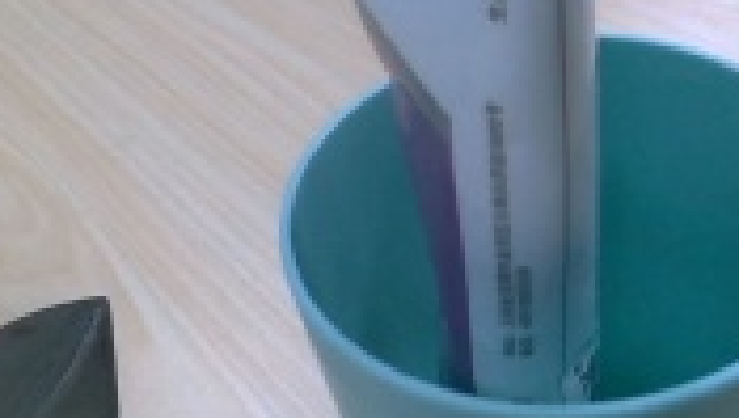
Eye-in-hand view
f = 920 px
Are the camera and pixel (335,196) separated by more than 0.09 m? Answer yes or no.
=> Yes
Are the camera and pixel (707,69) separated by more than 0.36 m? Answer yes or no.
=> No
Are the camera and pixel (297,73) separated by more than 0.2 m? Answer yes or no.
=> Yes
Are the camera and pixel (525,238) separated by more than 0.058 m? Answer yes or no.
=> Yes
